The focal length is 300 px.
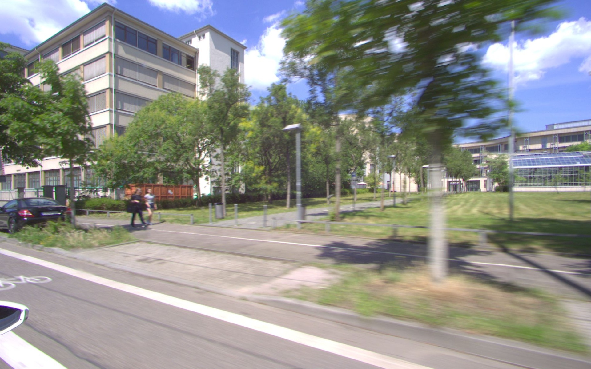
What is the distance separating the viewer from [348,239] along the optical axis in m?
9.06

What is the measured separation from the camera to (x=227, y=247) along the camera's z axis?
8.15m

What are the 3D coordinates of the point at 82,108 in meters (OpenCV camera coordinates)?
(-7.01, -2.59, 9.91)

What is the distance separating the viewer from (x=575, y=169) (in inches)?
1940

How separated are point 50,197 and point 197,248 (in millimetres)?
17909

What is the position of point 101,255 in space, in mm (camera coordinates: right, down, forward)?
(-4869, 1582, 7550)

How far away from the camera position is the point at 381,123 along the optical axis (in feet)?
56.3

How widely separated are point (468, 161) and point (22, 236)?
57.5 m

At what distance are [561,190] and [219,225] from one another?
5441cm

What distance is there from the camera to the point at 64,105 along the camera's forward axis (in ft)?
30.4

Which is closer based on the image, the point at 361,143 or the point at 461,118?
the point at 461,118

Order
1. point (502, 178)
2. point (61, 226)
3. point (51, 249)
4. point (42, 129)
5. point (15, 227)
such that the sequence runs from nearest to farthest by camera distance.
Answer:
point (51, 249), point (42, 129), point (61, 226), point (15, 227), point (502, 178)

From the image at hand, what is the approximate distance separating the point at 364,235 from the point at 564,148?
318ft

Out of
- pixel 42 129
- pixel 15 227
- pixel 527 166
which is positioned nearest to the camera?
pixel 42 129

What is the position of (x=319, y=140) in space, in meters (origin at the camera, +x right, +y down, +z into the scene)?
(1.95, -3.90, 24.80)

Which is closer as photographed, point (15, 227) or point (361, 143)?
point (15, 227)

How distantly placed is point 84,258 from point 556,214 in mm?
18795

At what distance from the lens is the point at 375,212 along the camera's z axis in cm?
1662

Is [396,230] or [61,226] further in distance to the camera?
[61,226]

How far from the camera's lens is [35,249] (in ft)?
28.5

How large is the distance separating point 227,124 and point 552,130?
3711 inches

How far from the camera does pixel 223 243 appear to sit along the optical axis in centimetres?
876

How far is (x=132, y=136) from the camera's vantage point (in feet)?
61.7
